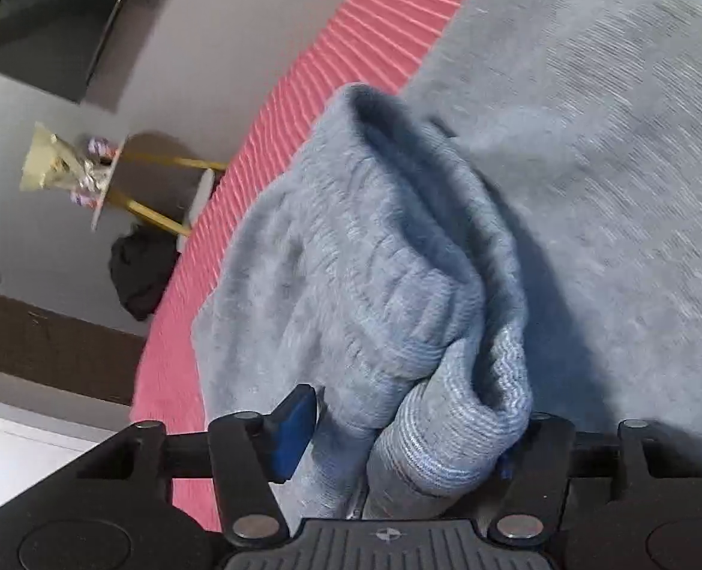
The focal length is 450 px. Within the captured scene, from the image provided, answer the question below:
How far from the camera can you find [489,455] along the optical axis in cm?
8.9

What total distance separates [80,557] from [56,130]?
2360mm

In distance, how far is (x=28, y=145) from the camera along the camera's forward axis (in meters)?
1.74

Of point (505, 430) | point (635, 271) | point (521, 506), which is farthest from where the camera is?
point (635, 271)

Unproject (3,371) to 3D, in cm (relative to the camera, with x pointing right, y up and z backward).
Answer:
(-256.4, -60.7, -248.9)

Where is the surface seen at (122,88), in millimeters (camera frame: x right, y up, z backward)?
(-1058, 894, -1708)

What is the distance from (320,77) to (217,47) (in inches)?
62.27

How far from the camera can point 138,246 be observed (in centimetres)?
201.7

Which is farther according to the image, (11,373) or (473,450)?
(11,373)

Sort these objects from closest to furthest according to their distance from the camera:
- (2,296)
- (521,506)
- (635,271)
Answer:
1. (521,506)
2. (635,271)
3. (2,296)

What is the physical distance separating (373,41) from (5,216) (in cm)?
258.9

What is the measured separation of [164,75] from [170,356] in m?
1.59

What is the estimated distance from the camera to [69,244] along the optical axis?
221.9cm

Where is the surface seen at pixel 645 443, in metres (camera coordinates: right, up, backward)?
(0.060, -0.033, -0.073)

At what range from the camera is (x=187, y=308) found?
61.3 centimetres

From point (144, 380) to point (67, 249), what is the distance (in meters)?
1.98

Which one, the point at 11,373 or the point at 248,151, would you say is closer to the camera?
the point at 248,151

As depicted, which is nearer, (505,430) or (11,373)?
(505,430)

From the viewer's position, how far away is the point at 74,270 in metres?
2.36

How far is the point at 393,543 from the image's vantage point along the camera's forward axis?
0.05m

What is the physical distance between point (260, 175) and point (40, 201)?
2.21 metres

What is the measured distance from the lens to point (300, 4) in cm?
157.8

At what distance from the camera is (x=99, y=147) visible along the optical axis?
1.58m
